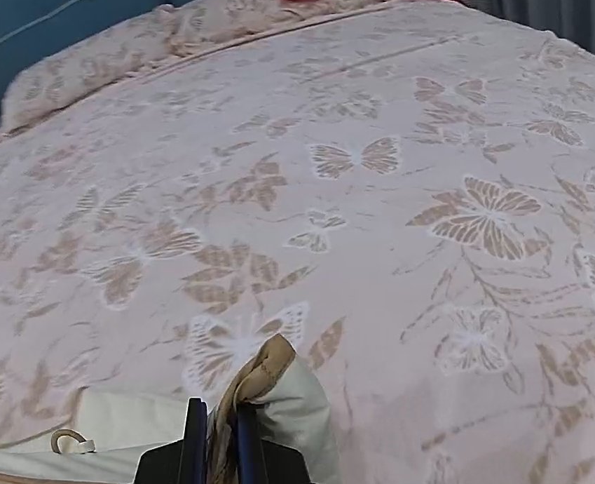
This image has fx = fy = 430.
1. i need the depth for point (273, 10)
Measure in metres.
1.251 m
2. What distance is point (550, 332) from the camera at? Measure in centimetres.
29.6 cm
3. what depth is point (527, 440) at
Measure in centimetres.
23.6 cm
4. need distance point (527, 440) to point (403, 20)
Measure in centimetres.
113.2 cm
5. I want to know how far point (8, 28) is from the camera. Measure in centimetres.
130.6 cm
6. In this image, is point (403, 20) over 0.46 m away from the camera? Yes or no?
yes
